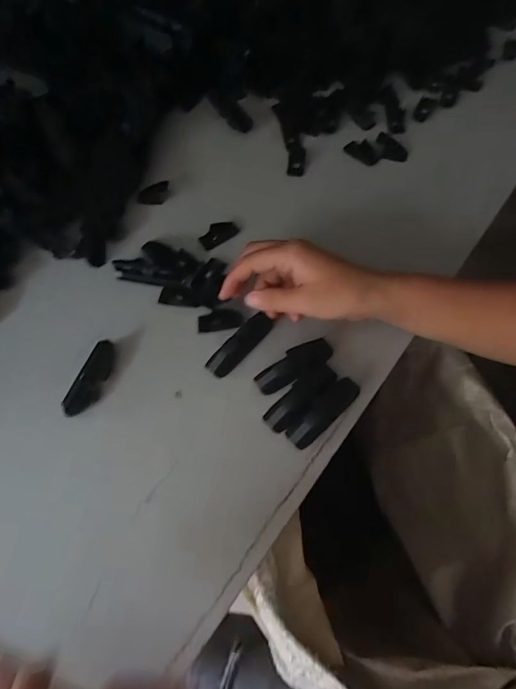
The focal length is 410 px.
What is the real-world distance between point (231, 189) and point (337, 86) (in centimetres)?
20.1

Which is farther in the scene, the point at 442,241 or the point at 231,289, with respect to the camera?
the point at 442,241

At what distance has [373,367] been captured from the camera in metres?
0.362

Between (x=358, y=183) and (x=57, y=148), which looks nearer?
(x=57, y=148)

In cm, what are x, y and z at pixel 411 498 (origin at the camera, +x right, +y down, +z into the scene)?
(18.0, 18.0, 49.0)

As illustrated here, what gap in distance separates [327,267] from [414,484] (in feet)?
1.021

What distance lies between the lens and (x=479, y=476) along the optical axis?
437 millimetres

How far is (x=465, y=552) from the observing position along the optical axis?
423 millimetres

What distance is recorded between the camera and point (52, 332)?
38.5 cm

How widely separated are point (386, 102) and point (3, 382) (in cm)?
53.1

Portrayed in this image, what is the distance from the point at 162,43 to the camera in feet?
1.522

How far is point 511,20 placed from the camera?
1.856ft

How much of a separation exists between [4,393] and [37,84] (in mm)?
305

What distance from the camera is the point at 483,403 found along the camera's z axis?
0.415 m

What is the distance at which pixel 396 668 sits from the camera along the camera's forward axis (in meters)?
0.314

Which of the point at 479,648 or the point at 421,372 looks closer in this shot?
the point at 479,648

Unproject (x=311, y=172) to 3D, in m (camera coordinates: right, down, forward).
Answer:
(0.060, -0.195, 0.464)

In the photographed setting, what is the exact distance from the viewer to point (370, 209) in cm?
47.3

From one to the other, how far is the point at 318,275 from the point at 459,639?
35.3 cm

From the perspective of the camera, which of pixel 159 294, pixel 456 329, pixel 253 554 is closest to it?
pixel 253 554

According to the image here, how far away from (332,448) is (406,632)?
0.323 m

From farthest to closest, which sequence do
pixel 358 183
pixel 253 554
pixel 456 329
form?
pixel 358 183 → pixel 456 329 → pixel 253 554

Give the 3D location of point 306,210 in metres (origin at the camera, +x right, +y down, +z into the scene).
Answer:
(0.055, -0.157, 0.475)
